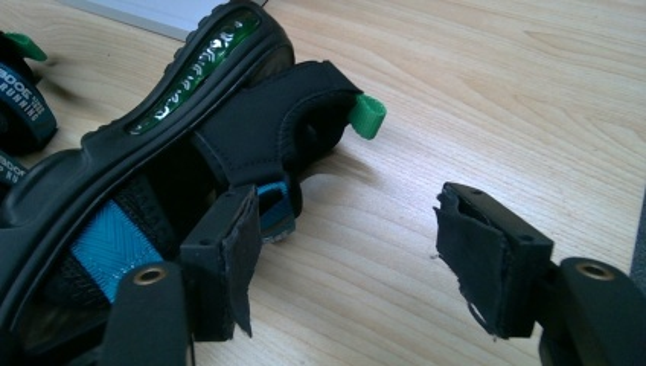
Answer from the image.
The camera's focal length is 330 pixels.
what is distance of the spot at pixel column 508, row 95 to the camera ~0.202 meters
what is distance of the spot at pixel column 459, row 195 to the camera ~0.092 meters
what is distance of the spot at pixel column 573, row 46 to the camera ~0.213 meters
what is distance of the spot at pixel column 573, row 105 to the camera ~0.194 meters
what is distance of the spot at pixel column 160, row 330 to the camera ~0.051 meters
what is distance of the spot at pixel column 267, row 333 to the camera ~0.159 meters
